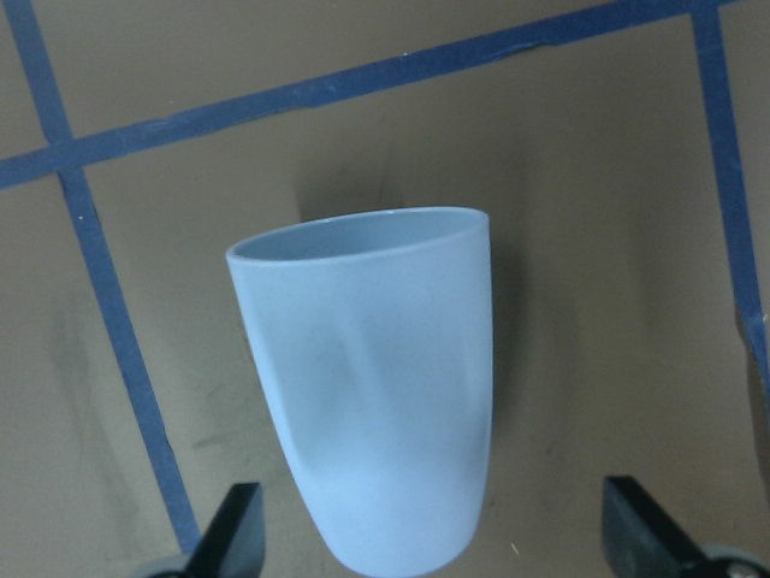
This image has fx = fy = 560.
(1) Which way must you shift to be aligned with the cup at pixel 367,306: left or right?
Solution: Left, judging by the image.
